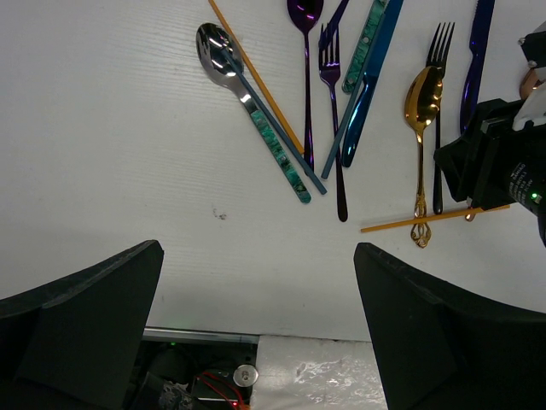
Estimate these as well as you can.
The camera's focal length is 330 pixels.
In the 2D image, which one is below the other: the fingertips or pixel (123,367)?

pixel (123,367)

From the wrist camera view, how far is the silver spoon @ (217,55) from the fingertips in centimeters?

25.1

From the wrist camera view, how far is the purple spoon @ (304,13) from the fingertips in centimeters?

29.0

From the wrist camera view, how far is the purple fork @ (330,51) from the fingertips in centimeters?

29.0

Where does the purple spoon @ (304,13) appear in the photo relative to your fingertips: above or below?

above

